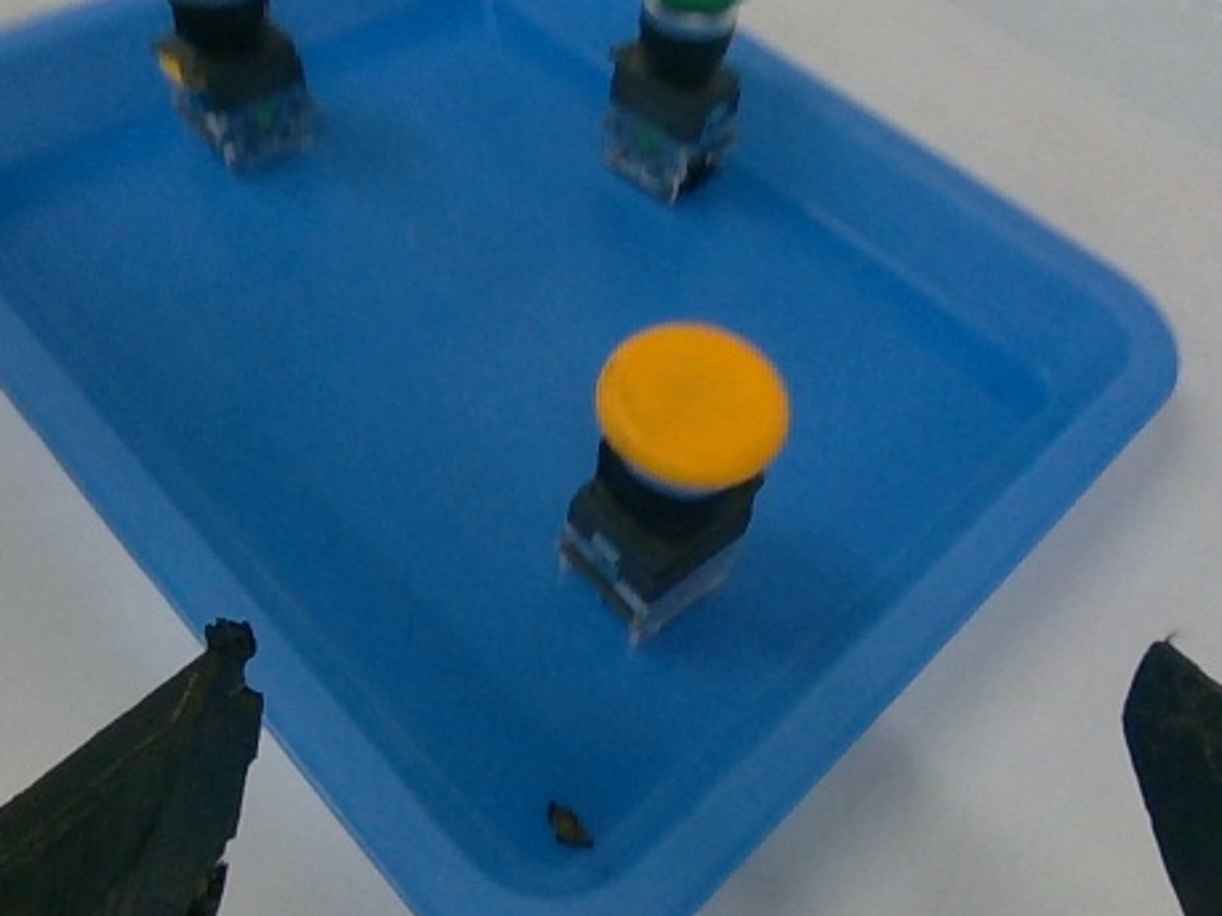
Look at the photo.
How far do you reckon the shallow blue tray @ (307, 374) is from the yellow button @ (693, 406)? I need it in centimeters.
13.4
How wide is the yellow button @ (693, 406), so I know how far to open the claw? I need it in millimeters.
37
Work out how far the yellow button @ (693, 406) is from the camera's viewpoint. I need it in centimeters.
20.3
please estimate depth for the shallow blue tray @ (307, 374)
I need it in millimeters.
294
